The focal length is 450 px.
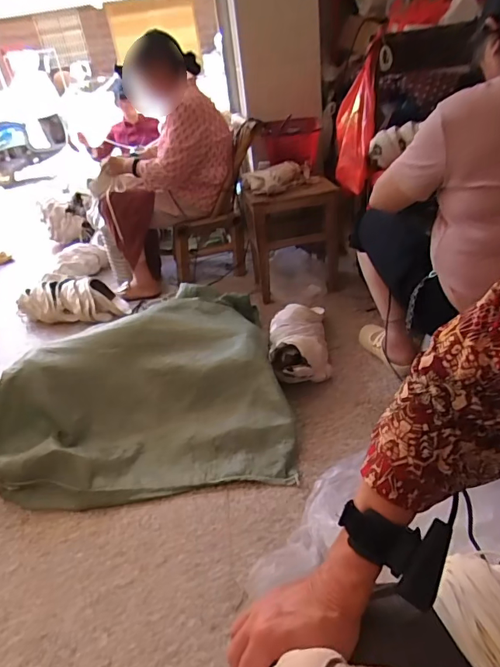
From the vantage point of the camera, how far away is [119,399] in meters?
1.202

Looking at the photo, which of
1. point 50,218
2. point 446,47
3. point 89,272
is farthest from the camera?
point 50,218

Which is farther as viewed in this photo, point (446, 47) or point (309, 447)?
point (446, 47)

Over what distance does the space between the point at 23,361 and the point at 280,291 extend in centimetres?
95.5

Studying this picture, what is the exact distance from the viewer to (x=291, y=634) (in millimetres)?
355

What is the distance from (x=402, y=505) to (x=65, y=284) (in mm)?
1729

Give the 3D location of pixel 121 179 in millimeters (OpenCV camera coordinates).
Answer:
(-507, -609, 1775)

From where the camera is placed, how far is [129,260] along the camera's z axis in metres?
1.852

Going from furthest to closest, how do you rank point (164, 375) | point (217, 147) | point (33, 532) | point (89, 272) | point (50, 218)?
point (50, 218) > point (89, 272) > point (217, 147) > point (164, 375) > point (33, 532)

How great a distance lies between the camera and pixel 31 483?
1070 millimetres

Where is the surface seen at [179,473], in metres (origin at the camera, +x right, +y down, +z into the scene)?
(-0.171, 0.339, 1.089)

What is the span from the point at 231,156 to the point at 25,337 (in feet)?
3.555

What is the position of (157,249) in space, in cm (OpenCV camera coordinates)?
(-45.8, -41.8, 221.9)

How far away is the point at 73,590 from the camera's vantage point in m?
0.896

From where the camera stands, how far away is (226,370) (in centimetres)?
121.5

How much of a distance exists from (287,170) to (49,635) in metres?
1.499

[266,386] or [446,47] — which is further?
[446,47]

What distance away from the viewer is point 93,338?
126.6cm

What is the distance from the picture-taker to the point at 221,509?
101.0cm

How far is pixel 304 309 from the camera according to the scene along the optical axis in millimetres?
1419

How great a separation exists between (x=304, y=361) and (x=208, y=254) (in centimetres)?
86.0

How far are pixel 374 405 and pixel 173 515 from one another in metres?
0.598

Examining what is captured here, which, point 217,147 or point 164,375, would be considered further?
point 217,147
